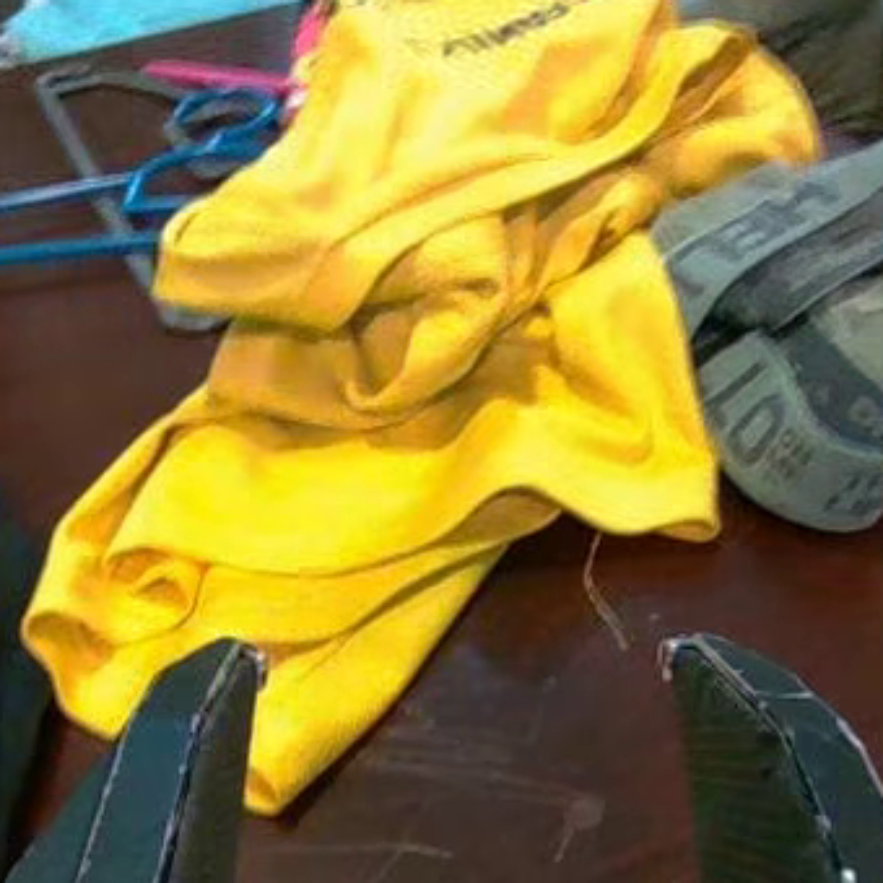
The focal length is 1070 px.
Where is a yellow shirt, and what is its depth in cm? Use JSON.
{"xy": [453, 351], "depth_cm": 35.4}
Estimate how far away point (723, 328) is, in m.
0.363
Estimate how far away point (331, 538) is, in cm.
34.3
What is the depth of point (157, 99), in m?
0.681
